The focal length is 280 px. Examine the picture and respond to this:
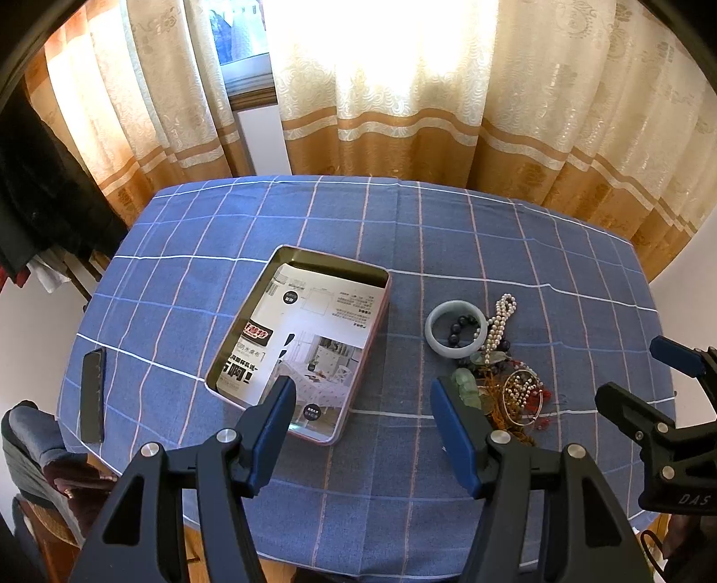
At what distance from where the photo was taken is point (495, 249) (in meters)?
0.385

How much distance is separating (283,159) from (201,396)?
33.49 inches

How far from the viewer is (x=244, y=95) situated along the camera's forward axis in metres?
0.647

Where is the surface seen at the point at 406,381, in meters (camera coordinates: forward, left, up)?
(0.288, -0.053, -0.098)

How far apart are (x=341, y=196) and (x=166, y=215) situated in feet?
1.233

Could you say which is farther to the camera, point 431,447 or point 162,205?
point 162,205

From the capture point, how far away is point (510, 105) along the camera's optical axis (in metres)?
0.530

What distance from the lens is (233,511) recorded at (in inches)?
1.79

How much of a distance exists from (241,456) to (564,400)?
1.176 ft

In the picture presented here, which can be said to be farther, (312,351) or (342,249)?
(342,249)

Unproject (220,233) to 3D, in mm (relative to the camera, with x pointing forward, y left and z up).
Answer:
(420, 232, 101)

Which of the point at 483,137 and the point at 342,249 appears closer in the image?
the point at 342,249

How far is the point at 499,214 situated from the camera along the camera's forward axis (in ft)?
1.388

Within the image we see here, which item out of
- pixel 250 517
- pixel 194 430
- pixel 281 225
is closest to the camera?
pixel 250 517

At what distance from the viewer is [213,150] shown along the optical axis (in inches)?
26.43

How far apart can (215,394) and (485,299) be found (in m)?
0.340

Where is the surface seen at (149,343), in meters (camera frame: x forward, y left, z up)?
(0.316, 0.307, -0.070)

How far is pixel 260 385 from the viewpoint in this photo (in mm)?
288

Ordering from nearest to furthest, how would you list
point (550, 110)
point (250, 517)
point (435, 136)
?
point (250, 517)
point (550, 110)
point (435, 136)

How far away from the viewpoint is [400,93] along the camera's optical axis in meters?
0.564

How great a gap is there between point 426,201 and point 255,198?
0.978ft

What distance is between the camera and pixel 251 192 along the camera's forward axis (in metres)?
0.469

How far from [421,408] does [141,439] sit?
36.1cm
